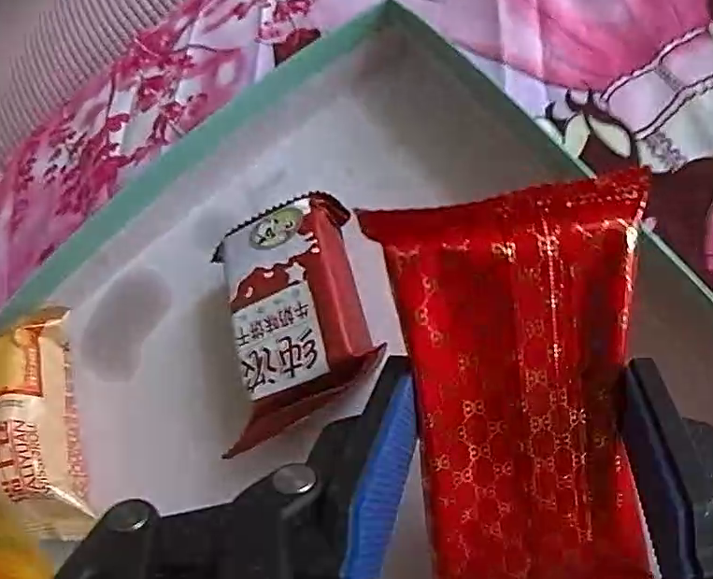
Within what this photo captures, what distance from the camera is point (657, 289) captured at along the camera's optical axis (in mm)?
151

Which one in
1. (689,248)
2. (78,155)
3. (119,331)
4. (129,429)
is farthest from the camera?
(78,155)

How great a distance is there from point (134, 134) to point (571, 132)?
0.232m

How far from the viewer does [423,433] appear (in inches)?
4.76

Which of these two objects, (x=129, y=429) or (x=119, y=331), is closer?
(x=129, y=429)

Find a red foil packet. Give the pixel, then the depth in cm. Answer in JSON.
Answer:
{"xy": [532, 404], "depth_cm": 11.4}

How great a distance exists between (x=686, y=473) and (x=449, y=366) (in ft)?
0.177

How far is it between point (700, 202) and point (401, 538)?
0.145 m

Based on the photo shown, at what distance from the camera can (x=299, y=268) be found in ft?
0.602

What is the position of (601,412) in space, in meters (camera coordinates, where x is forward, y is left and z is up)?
(0.110, -0.049, -0.027)

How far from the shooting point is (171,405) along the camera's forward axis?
0.218 metres

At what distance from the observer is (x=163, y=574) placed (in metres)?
0.078

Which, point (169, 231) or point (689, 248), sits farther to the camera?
point (169, 231)

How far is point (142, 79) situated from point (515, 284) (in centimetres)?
29.4

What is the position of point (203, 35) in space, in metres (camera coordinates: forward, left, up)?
(0.311, 0.098, 0.144)

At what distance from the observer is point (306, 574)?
0.074 m

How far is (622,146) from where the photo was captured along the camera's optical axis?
0.184 metres

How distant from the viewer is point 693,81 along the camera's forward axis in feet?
0.590
